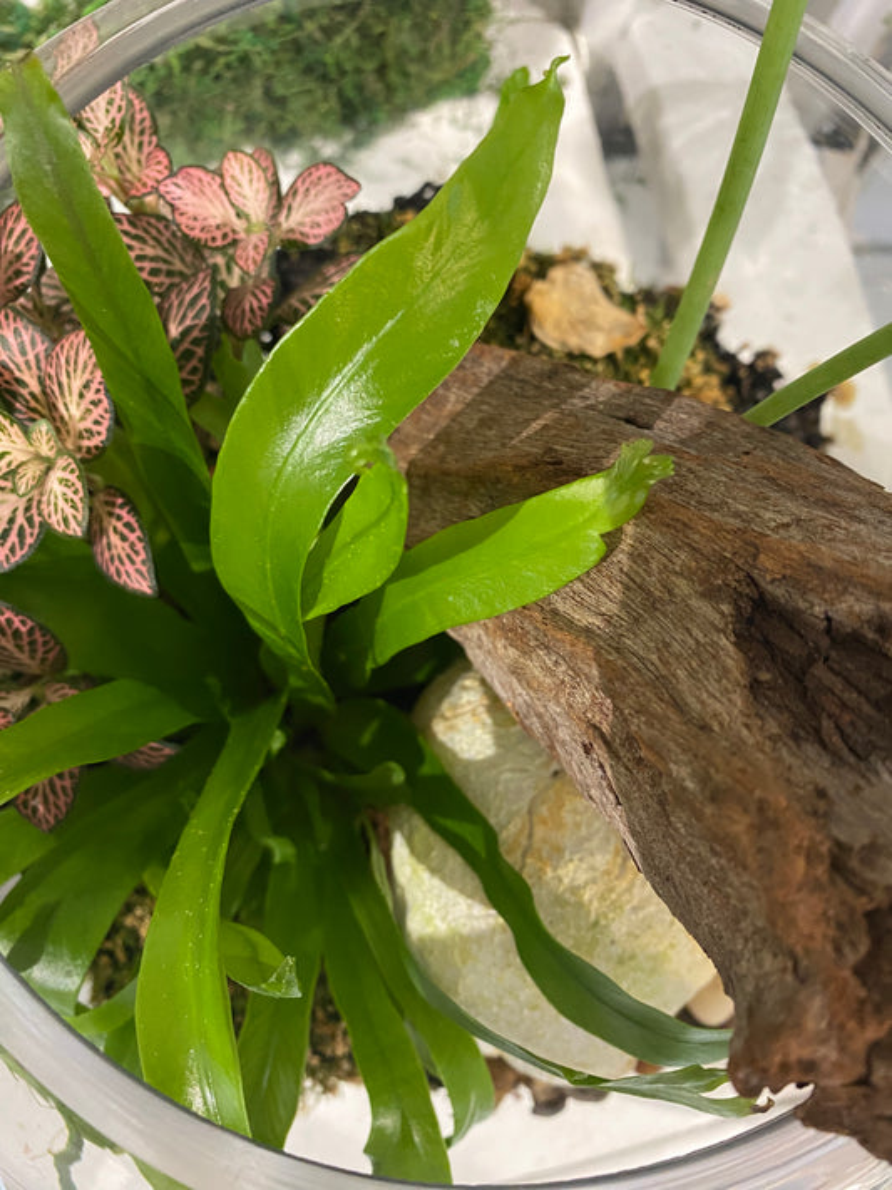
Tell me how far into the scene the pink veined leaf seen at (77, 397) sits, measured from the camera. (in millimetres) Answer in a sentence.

The pink veined leaf seen at (77, 397) lies at roughly 279 mm from the camera.

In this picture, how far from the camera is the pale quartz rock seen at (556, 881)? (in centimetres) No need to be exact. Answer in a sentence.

The z-distance from the camera to the pale quartz rock seen at (556, 881) is 34 cm.

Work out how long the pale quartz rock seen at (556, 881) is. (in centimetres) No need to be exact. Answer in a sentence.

Lengthwise, the pale quartz rock seen at (556, 881) comes in at around 10 cm.

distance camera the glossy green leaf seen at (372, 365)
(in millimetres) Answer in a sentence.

In camera coordinates, the glossy green leaf seen at (372, 365) has a depth of 257 mm.

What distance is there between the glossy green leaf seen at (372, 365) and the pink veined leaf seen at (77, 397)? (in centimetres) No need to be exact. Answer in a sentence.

A straight line from the glossy green leaf seen at (372, 365) to the pink veined leaf seen at (77, 397) would be 6 cm long.

